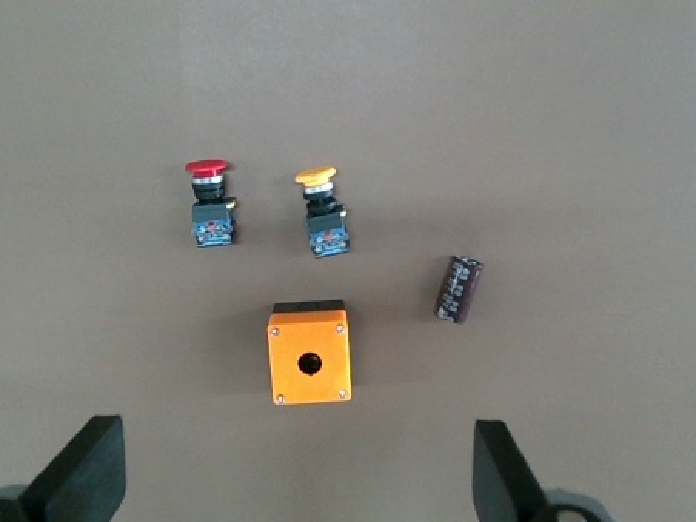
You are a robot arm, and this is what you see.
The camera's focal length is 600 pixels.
[INFO] Own-frame vertical fingertip shift toward the red-capped button: up
[INFO] tool tip to the red-capped button along axis (metres): 0.39
[INFO] L/R offset from the fingertips to the red-capped button (metres; count left as positive): +0.11
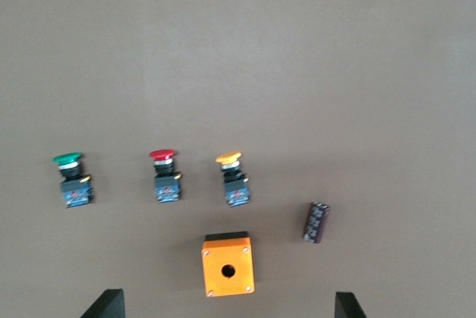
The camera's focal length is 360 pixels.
[INFO] Own-frame vertical fingertip shift toward the red-capped button: up
[INFO] tool tip to the red-capped button along axis (metres): 0.38
[INFO] L/R offset from the fingertips to the orange box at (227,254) (metres; use signs: + is left): +0.03
